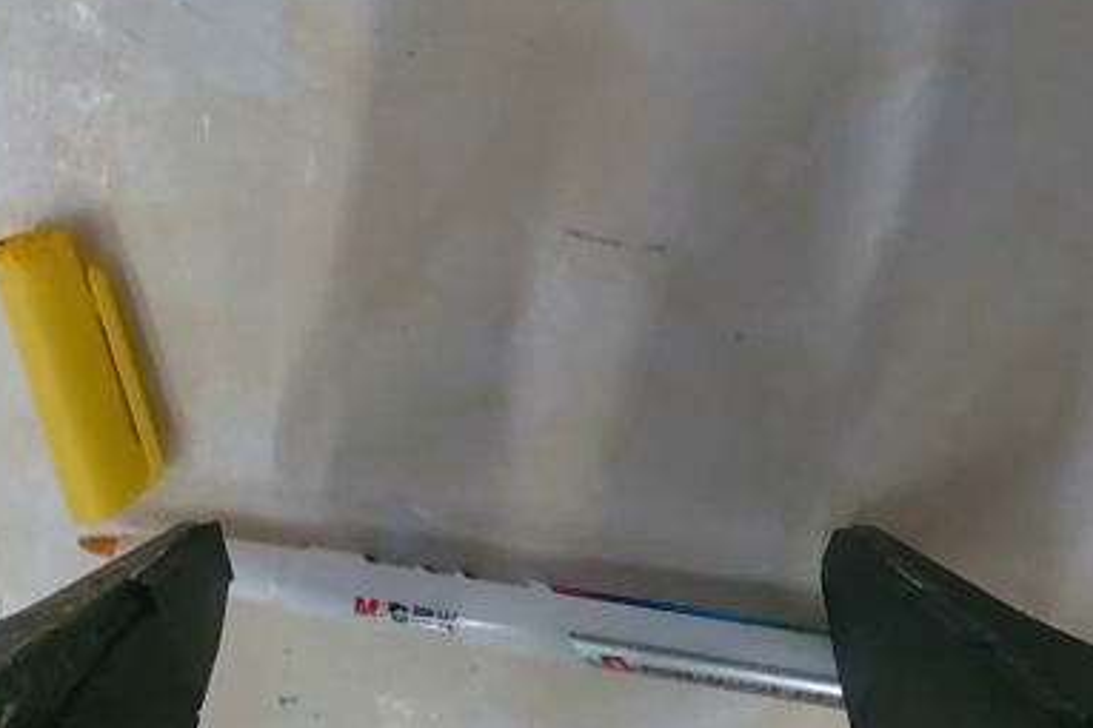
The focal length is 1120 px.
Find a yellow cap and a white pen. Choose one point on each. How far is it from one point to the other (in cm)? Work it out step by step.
Yellow cap: at (78, 366), depth ≈ 15.3 cm
White pen: at (529, 615), depth ≈ 16.0 cm
Difference in the image plane ≈ 7.1 cm
Depth difference = 16.0 - 15.3 = 0.7 cm
Total distance = √(difference in the image plane² + depth difference²) = √(7.1² + 0.7²) = 7.1 cm
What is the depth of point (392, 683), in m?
0.176
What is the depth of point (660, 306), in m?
0.142
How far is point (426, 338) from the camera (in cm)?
15.0
